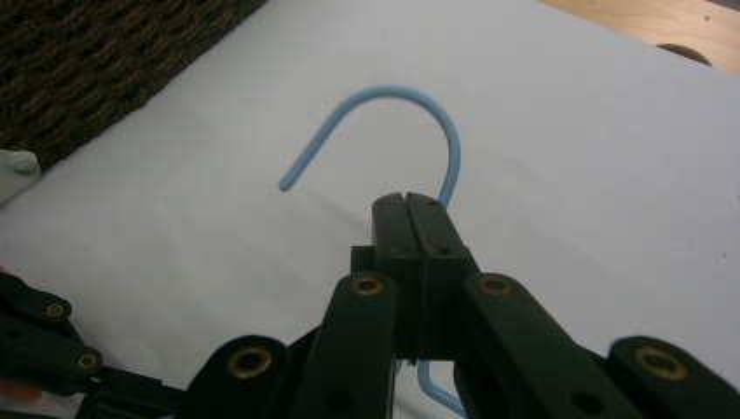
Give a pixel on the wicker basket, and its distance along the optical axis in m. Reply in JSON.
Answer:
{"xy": [107, 60], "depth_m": 0.229}

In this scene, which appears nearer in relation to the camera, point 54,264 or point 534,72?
point 54,264

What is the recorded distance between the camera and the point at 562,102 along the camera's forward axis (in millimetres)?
238

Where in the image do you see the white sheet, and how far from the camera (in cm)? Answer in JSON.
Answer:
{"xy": [596, 157], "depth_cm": 21.9}

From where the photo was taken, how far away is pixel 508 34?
0.266m

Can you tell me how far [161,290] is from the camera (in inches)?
7.89

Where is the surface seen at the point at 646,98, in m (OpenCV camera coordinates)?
(0.173, -0.069, 0.235)

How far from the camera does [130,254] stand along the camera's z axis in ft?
0.689

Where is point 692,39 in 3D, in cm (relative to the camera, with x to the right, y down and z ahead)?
(23.9, -12.6, 28.0)

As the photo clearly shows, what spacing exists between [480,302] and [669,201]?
0.657 feet

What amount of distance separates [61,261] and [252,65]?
0.168 meters

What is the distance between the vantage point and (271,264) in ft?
0.666

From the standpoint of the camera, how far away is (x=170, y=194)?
22.5 centimetres

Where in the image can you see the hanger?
[411, 91]

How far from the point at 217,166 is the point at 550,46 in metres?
0.236

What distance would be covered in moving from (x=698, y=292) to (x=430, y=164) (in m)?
0.147

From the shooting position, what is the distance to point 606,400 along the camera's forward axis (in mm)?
47

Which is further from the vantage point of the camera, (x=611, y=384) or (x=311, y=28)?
(x=311, y=28)

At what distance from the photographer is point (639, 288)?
0.612 ft

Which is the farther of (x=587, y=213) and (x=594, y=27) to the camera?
(x=594, y=27)
